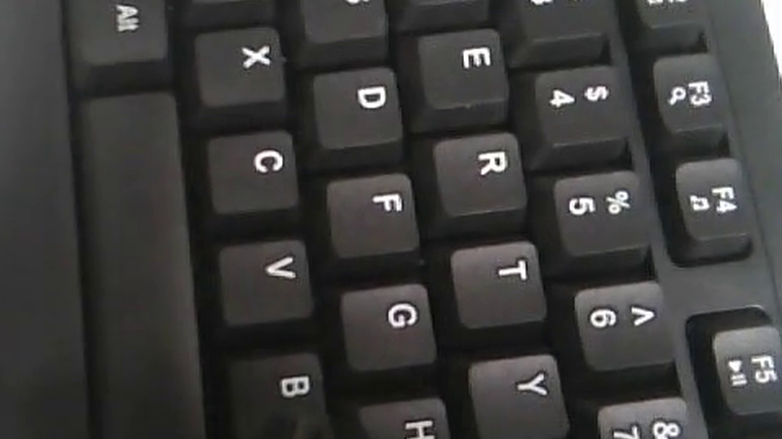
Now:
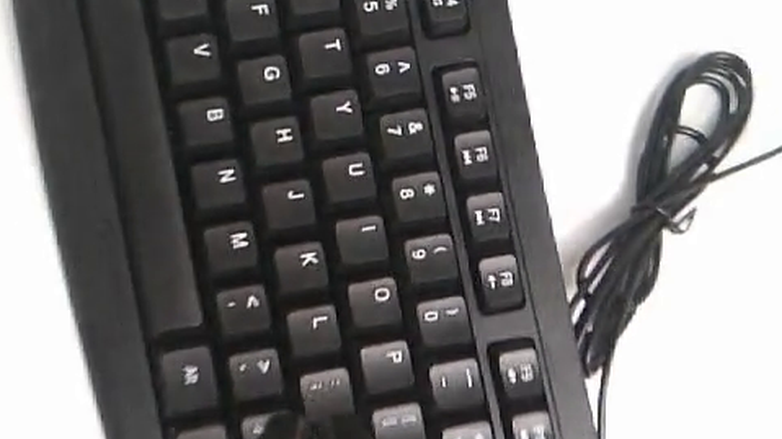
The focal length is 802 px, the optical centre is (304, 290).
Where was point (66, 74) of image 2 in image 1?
[25, 298]
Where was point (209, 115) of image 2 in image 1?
[283, 390]
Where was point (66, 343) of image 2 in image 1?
out of view
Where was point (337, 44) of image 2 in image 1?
[525, 273]
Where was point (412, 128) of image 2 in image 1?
[666, 437]
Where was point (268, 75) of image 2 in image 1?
[396, 323]
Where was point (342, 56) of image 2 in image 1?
[534, 294]
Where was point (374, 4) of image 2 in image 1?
[596, 204]
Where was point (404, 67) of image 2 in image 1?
[650, 322]
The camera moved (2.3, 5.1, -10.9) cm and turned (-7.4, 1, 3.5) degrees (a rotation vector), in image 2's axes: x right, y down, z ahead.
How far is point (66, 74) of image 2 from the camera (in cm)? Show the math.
In image 1: (25, 298)
Lens distortion: small
Without the rotation = (25, 298) rotated by (7.4, -1, -3.5) degrees = (5, 211)
Shift in y = 211 - 74 = 137 px
Pixels from centre = 211 - 290 = -79 px
Depth = (focal length * move down - pixels from centre * move ahead) / shift = (802 * 5.1 - (-79) * (-10.9)) / 137 = (4090.2 - 861.1) / 137 = 3229.1 / 137 = 23.6 cm
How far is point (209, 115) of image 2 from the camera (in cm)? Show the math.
In image 1: (283, 390)
Lens distortion: small
Without the rotation = (283, 390) rotated by (7.4, -1, -3.5) degrees = (272, 288)
Shift in y = 288 - 115 = 173 px
Pixels from centre = 288 - 290 = -2 px
Depth = (focal length * move down - pixels from centre * move ahead) / shift = (802 * 5.1 - (-2) * (-10.9)) / 173 = (4090.2 - 21.8) / 173 = 4068.4 / 173 = 23.5 cm
